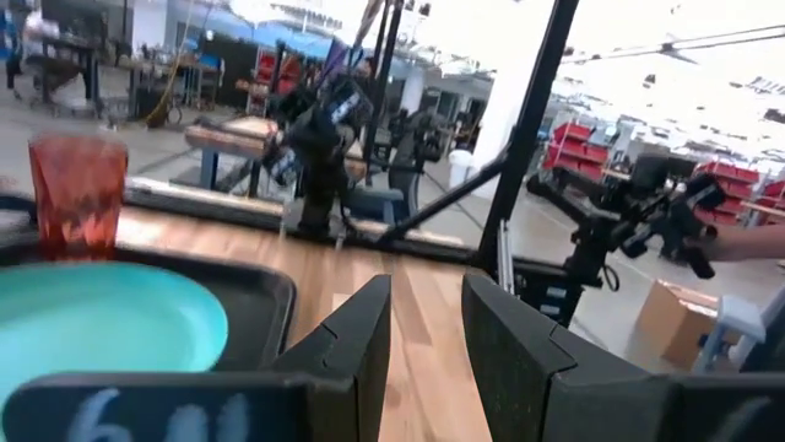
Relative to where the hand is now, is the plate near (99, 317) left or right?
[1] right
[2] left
2
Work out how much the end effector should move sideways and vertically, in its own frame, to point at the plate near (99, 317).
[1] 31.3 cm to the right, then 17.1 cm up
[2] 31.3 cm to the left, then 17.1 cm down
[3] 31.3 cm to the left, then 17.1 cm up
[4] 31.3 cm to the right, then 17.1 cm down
2
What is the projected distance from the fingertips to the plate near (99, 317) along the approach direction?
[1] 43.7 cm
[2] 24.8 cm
2
